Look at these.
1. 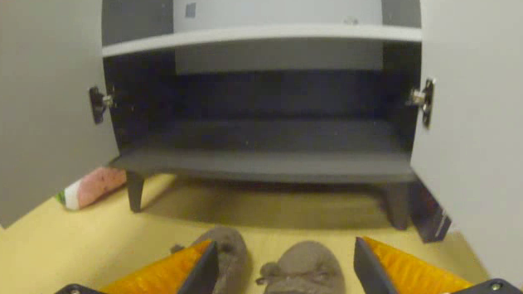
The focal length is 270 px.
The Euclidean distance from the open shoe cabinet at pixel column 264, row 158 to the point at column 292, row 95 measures 278 mm.
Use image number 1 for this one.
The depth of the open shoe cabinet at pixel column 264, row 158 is 383 mm.
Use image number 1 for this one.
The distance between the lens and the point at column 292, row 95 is 603 mm.
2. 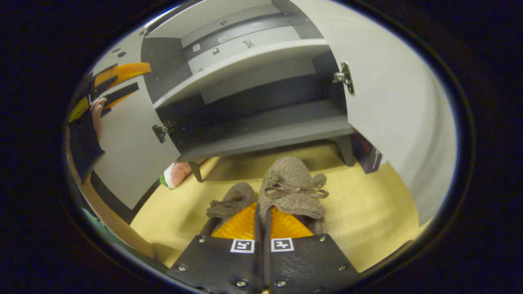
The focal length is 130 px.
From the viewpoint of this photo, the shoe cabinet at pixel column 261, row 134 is 309 mm away.
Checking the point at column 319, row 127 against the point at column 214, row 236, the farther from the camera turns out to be the point at column 319, row 127.
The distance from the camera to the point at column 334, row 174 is 274 mm.
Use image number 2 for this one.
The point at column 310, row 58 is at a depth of 337 mm.
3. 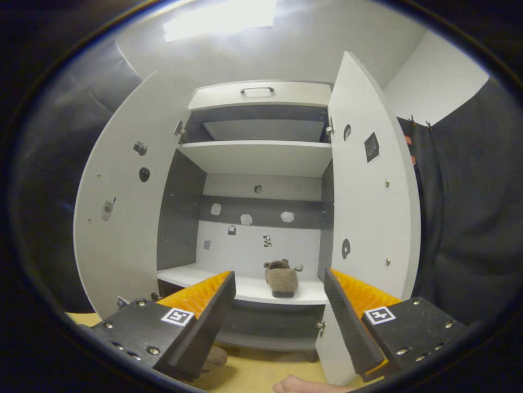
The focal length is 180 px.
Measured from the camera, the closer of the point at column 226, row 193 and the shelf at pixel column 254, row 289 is the shelf at pixel column 254, row 289.
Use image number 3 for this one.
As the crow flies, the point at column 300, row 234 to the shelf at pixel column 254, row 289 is 308 mm.
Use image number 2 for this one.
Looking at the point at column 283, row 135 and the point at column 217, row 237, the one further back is the point at column 283, row 135.
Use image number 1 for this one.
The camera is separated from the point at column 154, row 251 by 347 mm.
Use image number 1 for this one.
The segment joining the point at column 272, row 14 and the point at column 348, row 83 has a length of 252 mm.
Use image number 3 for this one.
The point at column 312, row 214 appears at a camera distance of 648 mm.
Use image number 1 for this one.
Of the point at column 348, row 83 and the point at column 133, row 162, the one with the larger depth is the point at column 348, row 83.
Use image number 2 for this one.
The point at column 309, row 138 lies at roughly 245 mm from the camera.
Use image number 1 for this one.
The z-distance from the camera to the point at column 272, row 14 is 530 mm.
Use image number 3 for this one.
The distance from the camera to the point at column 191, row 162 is 616 mm.
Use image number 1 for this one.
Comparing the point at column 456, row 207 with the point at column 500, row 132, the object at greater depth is the point at column 456, row 207.
